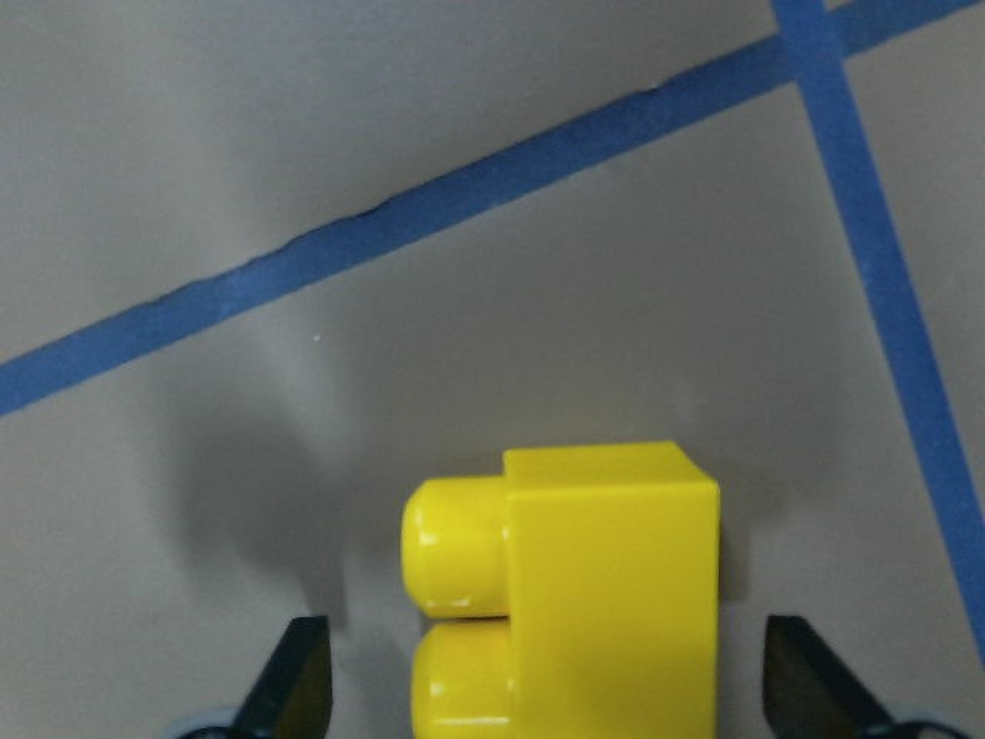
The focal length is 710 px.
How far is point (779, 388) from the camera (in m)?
0.158
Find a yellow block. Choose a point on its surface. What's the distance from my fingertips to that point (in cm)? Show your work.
Where the fingertips would meet: at (551, 628), depth ≈ 16.0 cm
Yellow block: at (587, 547), depth ≈ 13.1 cm
Ahead = object depth - fingertip depth = 13.1 - 16.0 = -2.9 cm
Right of the fingertips ≈ 0.4 cm
Down from the fingertips ≈ -2.5 cm
Distance = √(ahead² + right² + down²) = √((-2.9)² + 0.4² + (-2.5)²) = 3.8 cm
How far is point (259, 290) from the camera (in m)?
0.151
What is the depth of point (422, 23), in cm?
14.4
